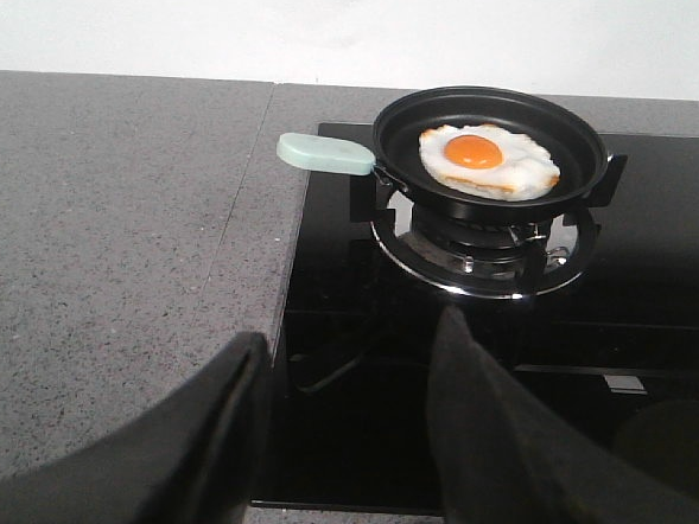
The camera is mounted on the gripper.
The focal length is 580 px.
Out of the spot at pixel (368, 414) and the spot at pixel (640, 91), closest to the camera is the spot at pixel (368, 414).
The estimated depth of the spot at pixel (91, 229) from the camera is 0.472 m.
A string stretched from the spot at pixel (182, 403) to the spot at pixel (529, 205) would measure 0.298 m.
As the crow flies, the spot at pixel (640, 91) to the spot at pixel (368, 414) is 0.555 m.
The z-distance from the camera to the spot at pixel (182, 403) is 0.090 m.
The z-distance from the camera to the spot at pixel (77, 302) is 0.411 m.
The z-distance from the camera to the spot at pixel (375, 364) is 0.368 m.
The photo places the spot at pixel (529, 205) at a depth of 0.350 m.
